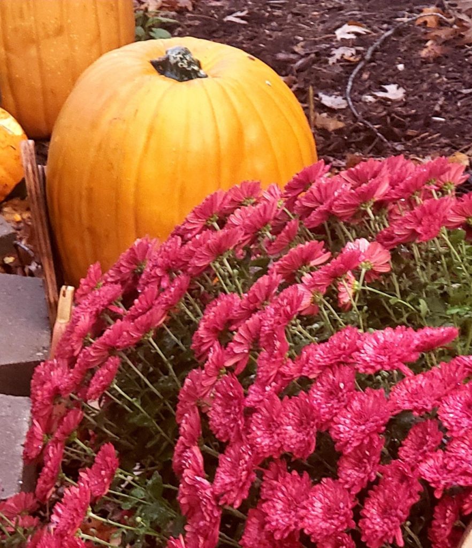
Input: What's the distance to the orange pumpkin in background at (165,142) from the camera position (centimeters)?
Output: Roughly 127.4 cm.
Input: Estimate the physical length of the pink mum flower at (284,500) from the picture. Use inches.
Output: Roughly 2.1 in.
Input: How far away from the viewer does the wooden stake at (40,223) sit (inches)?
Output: Roughly 54.8 in.
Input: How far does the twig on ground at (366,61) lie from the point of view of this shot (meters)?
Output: Roughly 2.079 m.
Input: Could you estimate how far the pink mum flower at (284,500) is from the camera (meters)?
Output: Roughly 0.776 m.
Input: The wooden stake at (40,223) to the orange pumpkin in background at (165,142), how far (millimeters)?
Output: Roughly 225 mm.
